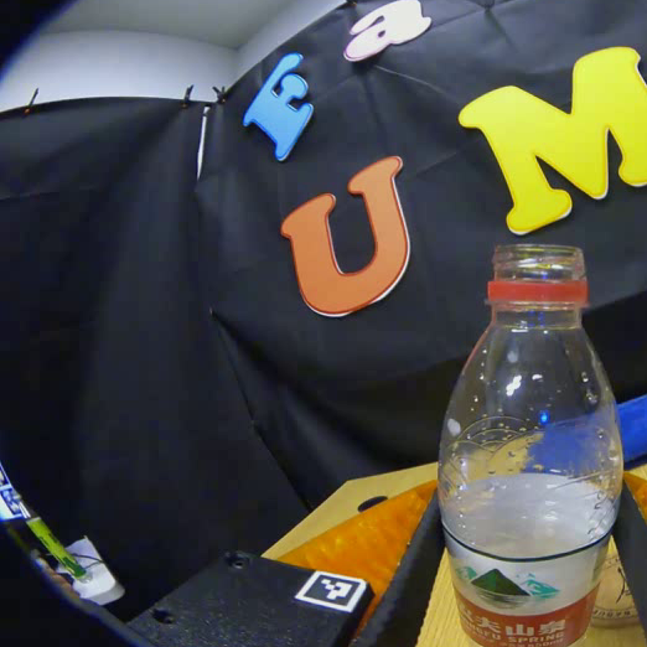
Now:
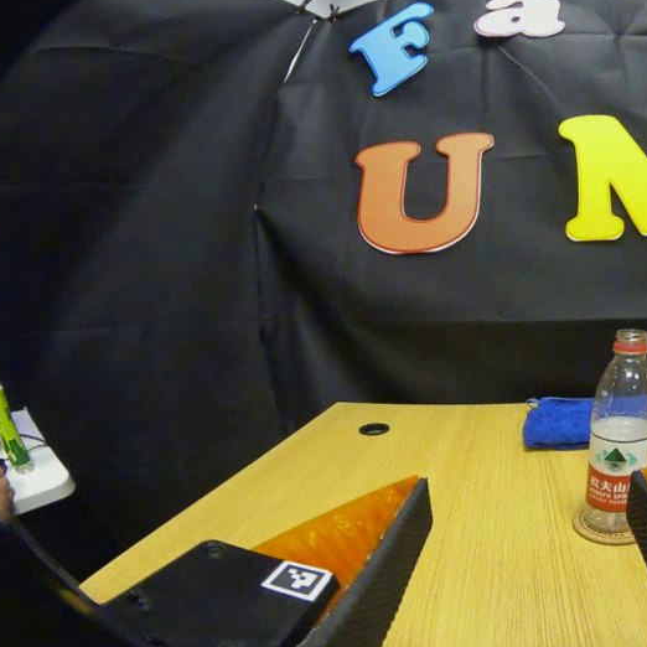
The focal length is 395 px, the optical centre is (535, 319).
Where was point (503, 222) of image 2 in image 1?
[440, 241]
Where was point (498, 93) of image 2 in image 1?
[390, 110]
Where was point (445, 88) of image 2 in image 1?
[339, 126]
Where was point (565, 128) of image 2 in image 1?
[466, 117]
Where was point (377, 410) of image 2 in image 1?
[382, 481]
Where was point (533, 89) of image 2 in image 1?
[422, 92]
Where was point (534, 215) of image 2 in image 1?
[469, 221]
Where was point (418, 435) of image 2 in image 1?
hidden
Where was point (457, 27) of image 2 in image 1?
[332, 64]
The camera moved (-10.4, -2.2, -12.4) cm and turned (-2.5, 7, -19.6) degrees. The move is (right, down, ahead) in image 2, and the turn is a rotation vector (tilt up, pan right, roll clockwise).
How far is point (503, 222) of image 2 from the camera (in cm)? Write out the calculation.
Match in image 1: (440, 241)
Lens distortion: too large to triangulate
Depth by eye ≈ 69.9 cm
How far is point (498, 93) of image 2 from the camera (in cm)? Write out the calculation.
Match in image 1: (390, 110)
Lens distortion: too large to triangulate
Depth by eye ≈ 69.3 cm
